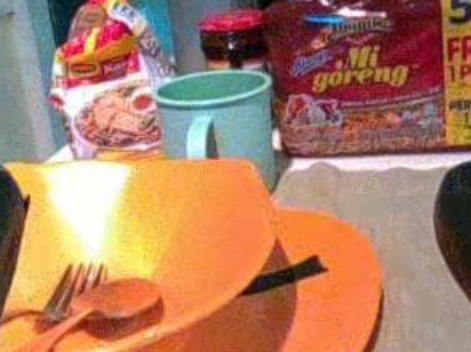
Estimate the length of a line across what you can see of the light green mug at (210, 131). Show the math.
Actual span ≈ 7.1 cm
Edge pixels: (162, 134), (271, 128)
Span in the image = sqrt((271 - 162)^2 + (134 - 128)^2) = 109 px
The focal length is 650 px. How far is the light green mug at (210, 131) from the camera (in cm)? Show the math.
Distance from the camera = focal length * actual span / span in the image = 650 * 7.1 / 109 = 42.3 cm
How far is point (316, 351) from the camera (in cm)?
26.2
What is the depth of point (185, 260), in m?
0.32
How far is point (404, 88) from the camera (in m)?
0.46
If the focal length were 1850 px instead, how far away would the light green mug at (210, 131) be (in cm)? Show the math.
Distance from the camera = focal length * actual span / span in the image = 1850 * 7.1 / 109 = 120.5 cm
